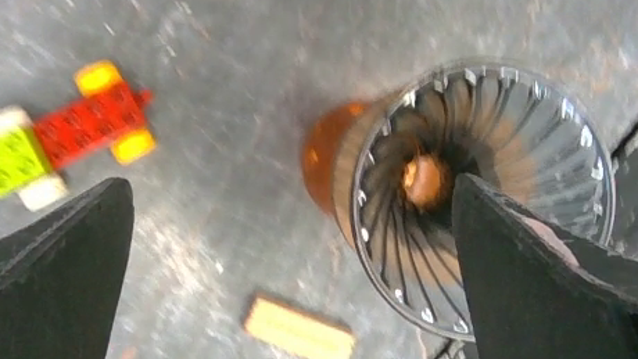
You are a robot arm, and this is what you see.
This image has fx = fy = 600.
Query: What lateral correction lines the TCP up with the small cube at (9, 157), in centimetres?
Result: left 16.7
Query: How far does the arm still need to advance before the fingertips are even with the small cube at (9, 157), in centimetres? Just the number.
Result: 12.4
